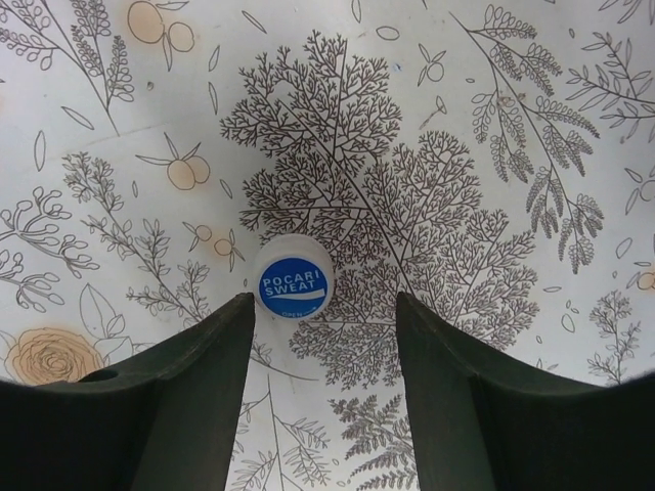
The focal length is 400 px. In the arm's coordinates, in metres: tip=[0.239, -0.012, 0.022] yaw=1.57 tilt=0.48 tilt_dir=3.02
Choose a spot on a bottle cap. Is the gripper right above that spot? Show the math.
Bottle cap: pixel (294, 273)
Where the gripper would land: (324, 301)
Error right in the picture ≈ -0.011 m
Error up in the picture ≈ 0.013 m
Picture right, in the arm's axes = (cos(yaw), sin(yaw)) = (cos(1.57), sin(1.57)) = (0.001, 1.000)
Picture up, in the arm's axes = (-sin(yaw), cos(yaw)) = (-1.000, 0.001)
Move = error right · picture right + error up · picture up = -0.011 · (0.001, 1.000) + 0.013 · (-1.000, 0.001) = (-0.013, -0.011) m
New position = tip + move = (0.239, -0.012) + (-0.013, -0.011) = (0.226, -0.023) m
Length of the move = √((-0.013)² + (-0.011)²) = 0.017 m
Lined up (within 0.02 m)? 0.017 < 0.02, so yes
